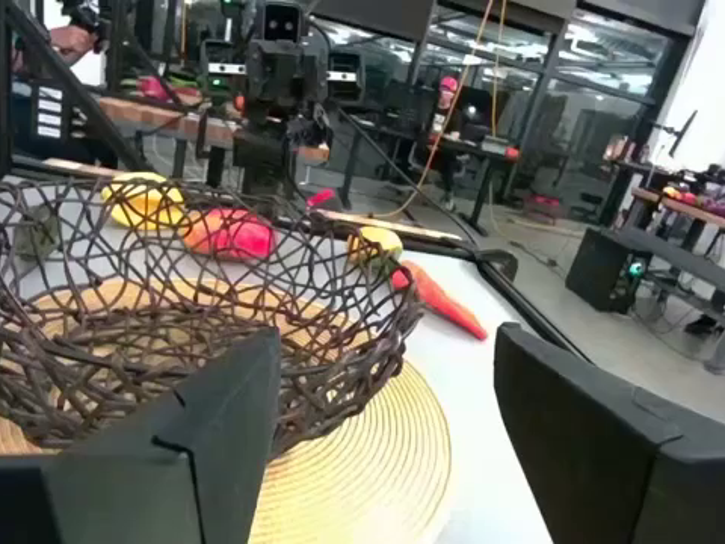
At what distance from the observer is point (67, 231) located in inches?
17.70

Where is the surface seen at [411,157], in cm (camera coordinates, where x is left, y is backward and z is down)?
(-44.2, -444.4, -103.3)

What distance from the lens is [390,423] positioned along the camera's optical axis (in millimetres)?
371

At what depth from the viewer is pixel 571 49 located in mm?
4765

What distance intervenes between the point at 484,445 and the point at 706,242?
3961mm

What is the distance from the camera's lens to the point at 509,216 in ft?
17.39

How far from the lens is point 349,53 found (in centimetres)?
56.3

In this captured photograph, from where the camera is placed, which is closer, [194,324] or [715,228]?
[194,324]

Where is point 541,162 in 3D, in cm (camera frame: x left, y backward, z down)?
(-185.9, -512.0, -114.0)

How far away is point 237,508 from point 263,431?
1.5 centimetres

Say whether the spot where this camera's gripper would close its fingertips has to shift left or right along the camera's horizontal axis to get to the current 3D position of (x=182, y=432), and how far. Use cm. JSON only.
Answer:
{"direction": "left", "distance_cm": 3.1}

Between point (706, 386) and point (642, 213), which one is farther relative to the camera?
point (642, 213)

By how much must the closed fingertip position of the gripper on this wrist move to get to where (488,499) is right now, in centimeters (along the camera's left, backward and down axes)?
(-7.7, -22.1, 13.5)

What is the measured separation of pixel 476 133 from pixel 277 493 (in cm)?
451.5

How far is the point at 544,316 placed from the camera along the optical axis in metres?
0.64

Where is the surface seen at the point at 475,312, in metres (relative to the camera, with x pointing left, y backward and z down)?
(-0.144, -0.635, 0.051)

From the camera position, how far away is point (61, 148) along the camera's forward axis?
1684mm

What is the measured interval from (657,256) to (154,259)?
3.60 m

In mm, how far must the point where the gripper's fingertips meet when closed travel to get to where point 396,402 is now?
304

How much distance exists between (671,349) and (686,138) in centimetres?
204.3

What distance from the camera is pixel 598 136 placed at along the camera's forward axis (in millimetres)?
5056

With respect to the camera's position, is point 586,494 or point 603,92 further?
point 603,92

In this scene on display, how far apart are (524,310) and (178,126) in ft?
4.47

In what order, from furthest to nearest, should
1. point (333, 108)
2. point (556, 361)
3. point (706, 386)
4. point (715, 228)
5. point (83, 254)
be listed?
point (715, 228)
point (706, 386)
point (333, 108)
point (83, 254)
point (556, 361)

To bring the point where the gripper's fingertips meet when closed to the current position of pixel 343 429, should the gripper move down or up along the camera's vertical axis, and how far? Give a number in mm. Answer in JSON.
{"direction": "down", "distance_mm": 96}

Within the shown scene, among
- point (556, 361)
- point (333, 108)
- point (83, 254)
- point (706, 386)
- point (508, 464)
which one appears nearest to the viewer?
point (556, 361)

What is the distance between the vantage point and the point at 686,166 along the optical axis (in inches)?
155.31
